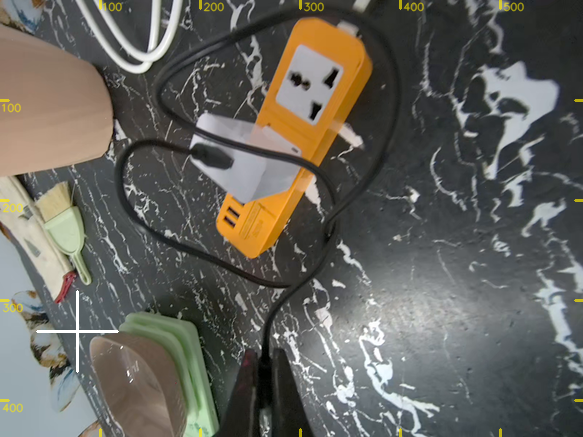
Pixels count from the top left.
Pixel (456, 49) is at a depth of 15.1 centimetres.
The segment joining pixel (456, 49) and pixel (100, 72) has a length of 34.8 centimetres.
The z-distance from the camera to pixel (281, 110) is 16.8 centimetres.
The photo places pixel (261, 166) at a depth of 12.3 centimetres.
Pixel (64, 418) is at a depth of 55.1 centimetres.
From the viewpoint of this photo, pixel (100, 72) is 26.9 centimetres away.
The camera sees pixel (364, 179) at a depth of 18.0 centimetres.
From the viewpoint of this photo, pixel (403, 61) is 16.2 centimetres away.
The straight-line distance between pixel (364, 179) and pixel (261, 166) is 8.8 centimetres.
